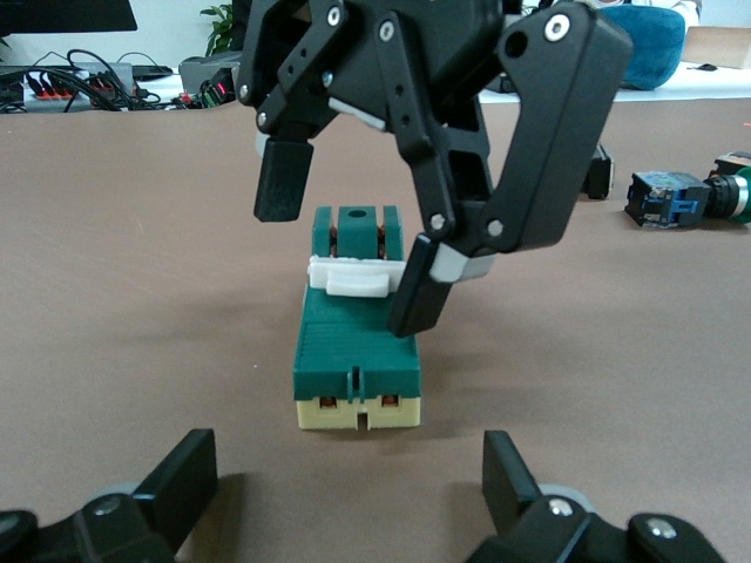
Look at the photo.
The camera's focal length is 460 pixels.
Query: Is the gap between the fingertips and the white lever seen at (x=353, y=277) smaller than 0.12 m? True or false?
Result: true
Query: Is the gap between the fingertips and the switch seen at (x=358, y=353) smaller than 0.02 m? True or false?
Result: false
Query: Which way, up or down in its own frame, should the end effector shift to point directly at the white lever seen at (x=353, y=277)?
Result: up
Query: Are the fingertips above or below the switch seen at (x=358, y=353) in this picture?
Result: below
